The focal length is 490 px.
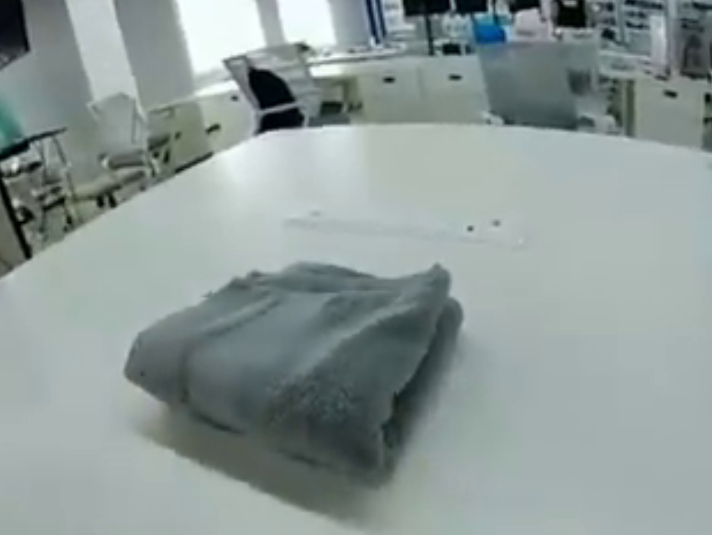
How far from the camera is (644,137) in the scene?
2.209 metres

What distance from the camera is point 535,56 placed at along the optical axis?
221.1 centimetres

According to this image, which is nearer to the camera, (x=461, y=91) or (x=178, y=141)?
(x=461, y=91)

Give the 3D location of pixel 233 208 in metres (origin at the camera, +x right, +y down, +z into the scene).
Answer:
(-0.181, -0.092, 0.720)

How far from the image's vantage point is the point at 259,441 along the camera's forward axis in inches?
10.60

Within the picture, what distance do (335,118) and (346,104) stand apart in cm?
23.9

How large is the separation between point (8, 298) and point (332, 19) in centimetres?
710.1

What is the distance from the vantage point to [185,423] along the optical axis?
311 millimetres

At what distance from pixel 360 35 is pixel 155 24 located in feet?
11.883

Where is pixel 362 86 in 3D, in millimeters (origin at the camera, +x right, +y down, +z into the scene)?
(77, -1157, 2967)

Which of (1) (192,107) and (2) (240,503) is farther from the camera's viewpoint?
(1) (192,107)

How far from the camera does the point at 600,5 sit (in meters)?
4.782

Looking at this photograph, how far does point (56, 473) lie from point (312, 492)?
0.188 m

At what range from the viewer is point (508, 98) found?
224.7 cm

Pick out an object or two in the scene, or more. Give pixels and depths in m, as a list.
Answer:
- thin white strip [399,227]: 0.566 m
- towel [307,358]: 0.274 m

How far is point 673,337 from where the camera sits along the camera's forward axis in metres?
0.332

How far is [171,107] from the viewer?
12.502ft

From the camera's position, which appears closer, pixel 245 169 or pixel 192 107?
pixel 245 169
